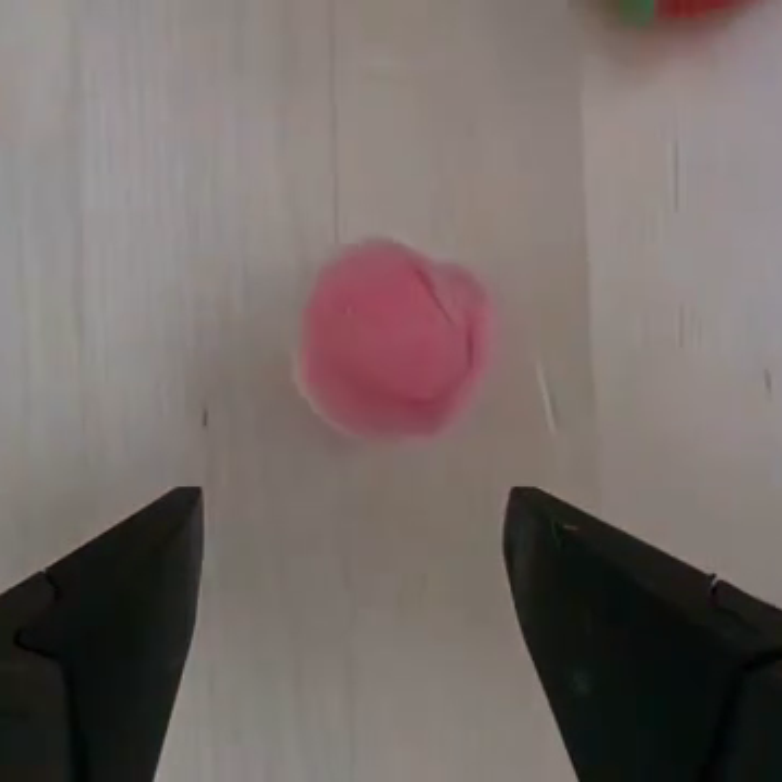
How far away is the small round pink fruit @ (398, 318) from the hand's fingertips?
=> Roughly 3.2 cm
